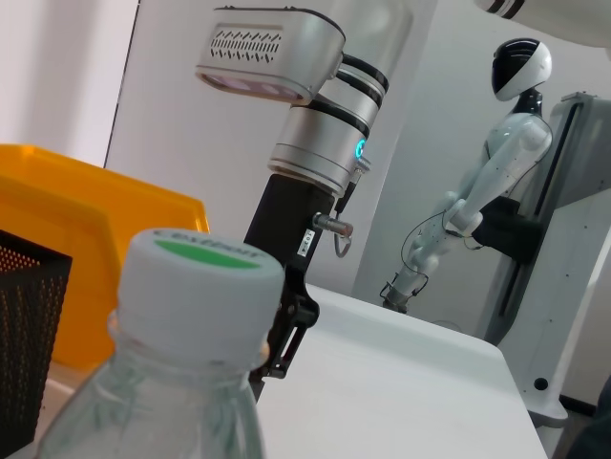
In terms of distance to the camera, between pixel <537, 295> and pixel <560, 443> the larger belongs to pixel <560, 443>.
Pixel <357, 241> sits 0.8 metres from the camera.
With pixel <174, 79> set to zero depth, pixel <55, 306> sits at -0.5 metres.
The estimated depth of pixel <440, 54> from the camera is 2.5 metres.
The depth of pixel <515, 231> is 1.9 metres.
